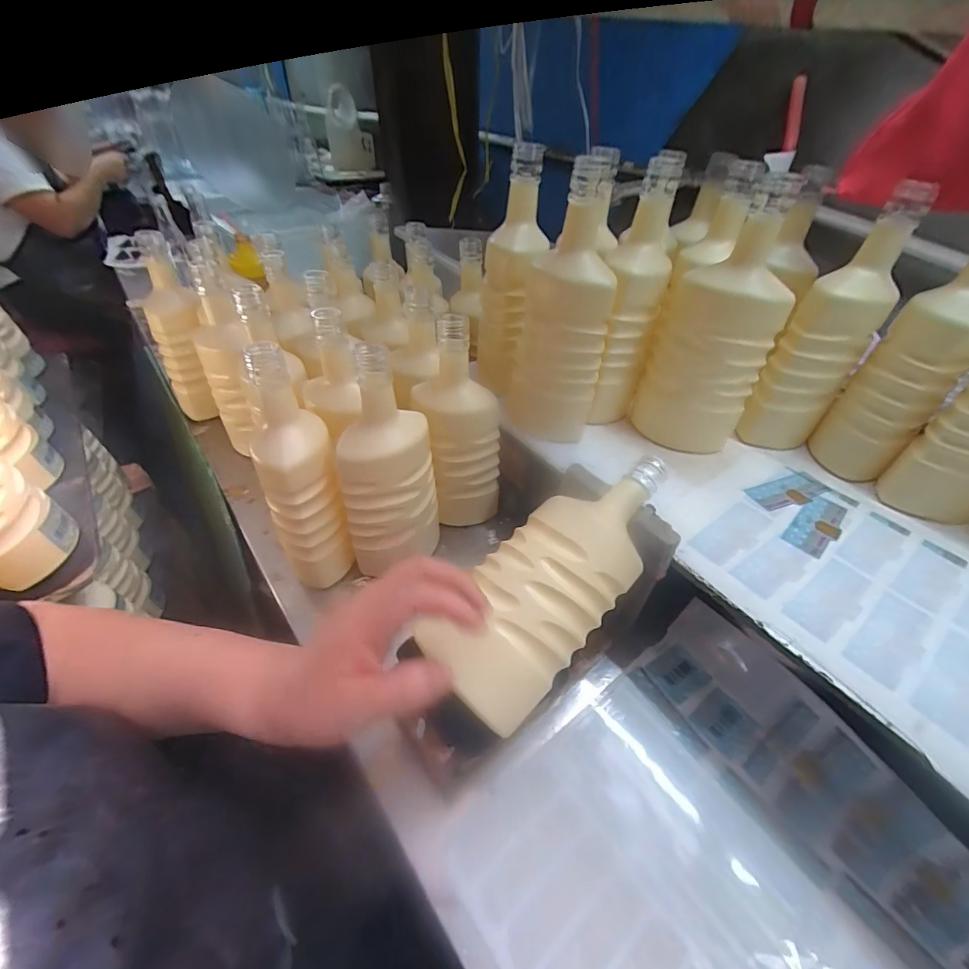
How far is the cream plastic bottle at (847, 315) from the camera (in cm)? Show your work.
Edges: (923, 183), (759, 447)
True size ~ 30.5 cm
Apparent size = sqrt((923 - 759)**2 + (447 - 183)**2) = 311 px
Focal length ~ 430 px
Depth = focal length * true size / apparent size = 430 * 30.5 / 311 = 42.2 cm
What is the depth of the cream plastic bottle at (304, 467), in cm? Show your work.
Edges: (269, 342), (319, 590)
True size ~ 23.4 cm
Apparent size = sqrt((319 - 269)**2 + (590 - 342)**2) = 253 px
Depth = focal length * true size / apparent size = 430 * 23.4 / 253 = 39.8 cm
